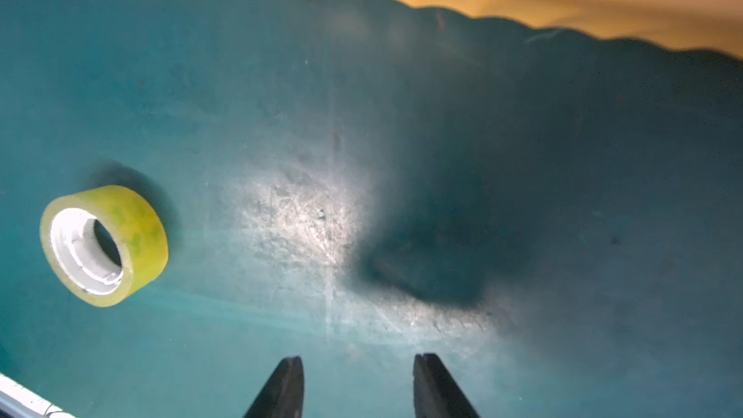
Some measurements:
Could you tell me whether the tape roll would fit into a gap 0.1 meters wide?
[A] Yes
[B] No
[A]
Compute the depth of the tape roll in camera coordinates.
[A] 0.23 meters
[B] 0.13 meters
[B]
